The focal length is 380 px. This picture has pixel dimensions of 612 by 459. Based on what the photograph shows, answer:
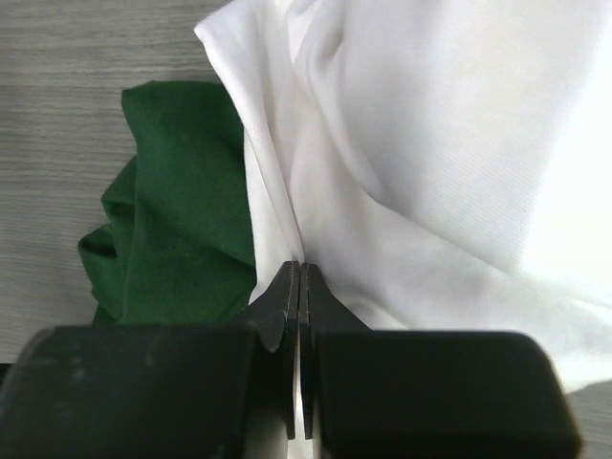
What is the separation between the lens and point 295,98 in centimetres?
14.8

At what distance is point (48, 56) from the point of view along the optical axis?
188 millimetres

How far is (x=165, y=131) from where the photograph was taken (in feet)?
0.49

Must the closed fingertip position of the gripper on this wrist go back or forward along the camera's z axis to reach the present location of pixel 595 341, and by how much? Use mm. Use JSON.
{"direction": "back", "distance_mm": 27}

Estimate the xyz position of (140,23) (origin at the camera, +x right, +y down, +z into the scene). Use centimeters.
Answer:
(-7.9, -9.7, 17.4)

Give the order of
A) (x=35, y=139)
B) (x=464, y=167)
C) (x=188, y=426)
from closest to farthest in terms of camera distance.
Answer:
(x=188, y=426)
(x=464, y=167)
(x=35, y=139)

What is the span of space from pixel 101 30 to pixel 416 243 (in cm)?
17.7

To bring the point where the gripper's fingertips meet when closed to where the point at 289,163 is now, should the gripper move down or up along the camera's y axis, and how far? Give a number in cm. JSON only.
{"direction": "up", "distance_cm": 4.4}

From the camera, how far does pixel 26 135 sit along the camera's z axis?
0.661ft

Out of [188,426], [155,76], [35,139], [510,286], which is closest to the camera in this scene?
[188,426]

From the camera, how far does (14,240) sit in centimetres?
22.1

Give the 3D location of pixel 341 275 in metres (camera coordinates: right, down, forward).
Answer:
(0.013, 0.018, 0.144)

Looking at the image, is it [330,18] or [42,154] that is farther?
[42,154]

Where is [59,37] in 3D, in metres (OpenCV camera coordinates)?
(-0.123, -0.095, 0.184)

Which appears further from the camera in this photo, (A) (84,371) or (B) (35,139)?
(B) (35,139)

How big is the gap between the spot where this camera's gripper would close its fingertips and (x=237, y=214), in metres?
0.04

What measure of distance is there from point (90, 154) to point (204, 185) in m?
0.09

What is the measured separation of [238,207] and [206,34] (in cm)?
6.6

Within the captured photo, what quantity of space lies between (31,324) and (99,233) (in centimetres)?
9.6

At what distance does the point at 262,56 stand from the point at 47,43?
0.403 feet

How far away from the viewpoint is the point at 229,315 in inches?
6.70

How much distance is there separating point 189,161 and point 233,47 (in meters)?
0.05

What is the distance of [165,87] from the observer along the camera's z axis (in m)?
0.15

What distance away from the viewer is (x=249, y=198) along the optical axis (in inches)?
6.08

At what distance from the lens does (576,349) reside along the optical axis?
0.411 ft

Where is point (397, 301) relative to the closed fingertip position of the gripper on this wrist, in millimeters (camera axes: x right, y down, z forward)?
(36, 9, -11)
